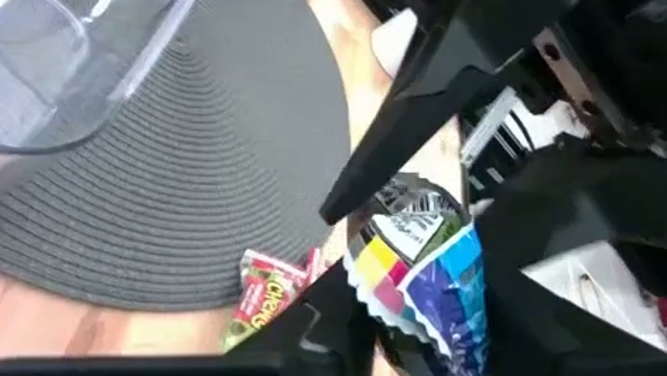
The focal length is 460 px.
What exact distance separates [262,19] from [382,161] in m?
0.345

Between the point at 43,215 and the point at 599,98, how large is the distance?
247mm

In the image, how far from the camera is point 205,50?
13.87 inches

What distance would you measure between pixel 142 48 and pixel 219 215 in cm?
12.0

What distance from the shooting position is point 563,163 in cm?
13.8

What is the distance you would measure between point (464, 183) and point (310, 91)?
1.024 ft

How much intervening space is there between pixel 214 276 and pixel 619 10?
25.5 centimetres

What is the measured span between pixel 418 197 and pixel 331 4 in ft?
1.584

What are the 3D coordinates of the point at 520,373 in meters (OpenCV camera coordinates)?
(0.028, 0.028, 0.067)

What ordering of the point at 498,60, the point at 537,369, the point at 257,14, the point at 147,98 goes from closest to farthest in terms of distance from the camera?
the point at 537,369 < the point at 498,60 < the point at 147,98 < the point at 257,14

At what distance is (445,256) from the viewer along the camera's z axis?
7.8cm

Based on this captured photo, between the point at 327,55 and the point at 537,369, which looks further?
the point at 327,55

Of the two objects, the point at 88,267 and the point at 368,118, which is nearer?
the point at 88,267

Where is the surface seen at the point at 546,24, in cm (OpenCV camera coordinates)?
(5.0, -3.8, 10.2)

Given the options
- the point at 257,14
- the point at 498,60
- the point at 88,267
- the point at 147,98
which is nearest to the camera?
the point at 498,60

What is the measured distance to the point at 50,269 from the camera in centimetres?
22.9

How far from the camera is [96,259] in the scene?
0.244 meters

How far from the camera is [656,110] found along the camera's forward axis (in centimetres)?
11.9

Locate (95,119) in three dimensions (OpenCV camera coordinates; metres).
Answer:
(-0.134, -0.039, 0.269)

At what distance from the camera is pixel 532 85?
0.153 metres

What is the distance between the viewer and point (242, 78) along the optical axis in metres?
0.371

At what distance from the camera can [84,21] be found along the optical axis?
0.931 ft

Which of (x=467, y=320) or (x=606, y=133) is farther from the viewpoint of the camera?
(x=606, y=133)
